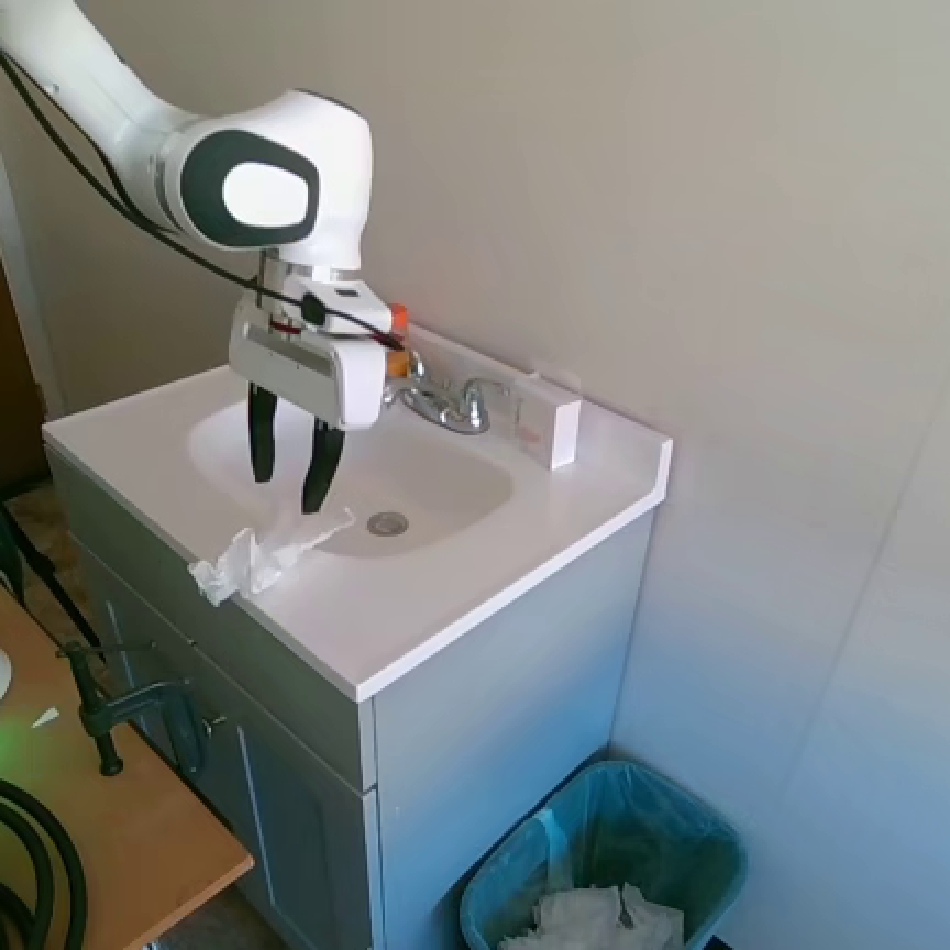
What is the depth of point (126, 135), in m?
0.69
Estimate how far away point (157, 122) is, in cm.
68.9
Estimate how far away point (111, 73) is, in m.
0.66
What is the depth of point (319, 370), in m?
0.74
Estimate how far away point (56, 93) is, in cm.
64.9
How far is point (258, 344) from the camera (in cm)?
80.5
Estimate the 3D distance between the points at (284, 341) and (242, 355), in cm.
7.0
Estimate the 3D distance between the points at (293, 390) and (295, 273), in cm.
10.4
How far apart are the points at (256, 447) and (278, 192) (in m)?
0.27
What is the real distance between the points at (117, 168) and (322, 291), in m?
0.19
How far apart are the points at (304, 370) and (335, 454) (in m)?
0.08
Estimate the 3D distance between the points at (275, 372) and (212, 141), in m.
0.21
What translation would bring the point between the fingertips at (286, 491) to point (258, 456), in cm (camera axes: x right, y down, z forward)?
-3.0, -3.5, 1.0
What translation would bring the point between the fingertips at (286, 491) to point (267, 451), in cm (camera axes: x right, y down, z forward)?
-2.3, -4.0, 1.5
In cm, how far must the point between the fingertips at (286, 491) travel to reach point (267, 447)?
5.1
